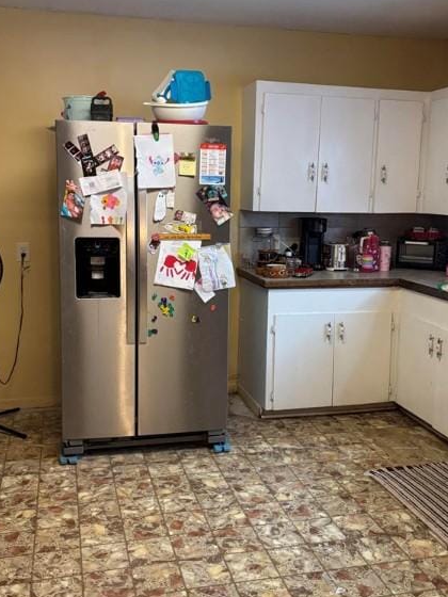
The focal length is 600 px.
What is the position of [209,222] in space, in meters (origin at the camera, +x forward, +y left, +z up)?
(3.16, 0.08, 0.40)

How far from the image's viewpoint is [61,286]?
9.94ft

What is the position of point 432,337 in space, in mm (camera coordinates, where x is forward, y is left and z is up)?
(3518, -1206, -224)

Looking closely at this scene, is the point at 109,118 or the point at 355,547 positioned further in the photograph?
the point at 109,118

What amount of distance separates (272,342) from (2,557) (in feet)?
6.31

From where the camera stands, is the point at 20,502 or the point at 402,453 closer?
the point at 20,502

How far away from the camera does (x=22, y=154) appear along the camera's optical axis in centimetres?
368

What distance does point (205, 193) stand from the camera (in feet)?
10.2

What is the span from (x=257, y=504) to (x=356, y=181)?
220cm

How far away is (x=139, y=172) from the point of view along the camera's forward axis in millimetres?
3001

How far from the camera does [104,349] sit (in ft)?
10.3

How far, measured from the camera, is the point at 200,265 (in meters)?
3.18

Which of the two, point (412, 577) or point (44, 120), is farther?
point (44, 120)

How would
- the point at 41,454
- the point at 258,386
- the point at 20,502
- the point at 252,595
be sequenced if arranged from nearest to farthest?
1. the point at 252,595
2. the point at 20,502
3. the point at 41,454
4. the point at 258,386

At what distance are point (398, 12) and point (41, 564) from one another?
3489 millimetres

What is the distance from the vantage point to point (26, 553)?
2.39 meters

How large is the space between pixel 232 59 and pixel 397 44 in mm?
1220

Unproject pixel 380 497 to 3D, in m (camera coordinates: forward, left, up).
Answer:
(2.91, -0.74, -0.94)

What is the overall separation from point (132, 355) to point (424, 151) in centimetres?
240

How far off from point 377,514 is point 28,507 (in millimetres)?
1575

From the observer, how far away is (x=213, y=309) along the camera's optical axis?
10.7 feet

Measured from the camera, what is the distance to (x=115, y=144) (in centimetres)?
297

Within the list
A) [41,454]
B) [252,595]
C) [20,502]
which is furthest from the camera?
[41,454]
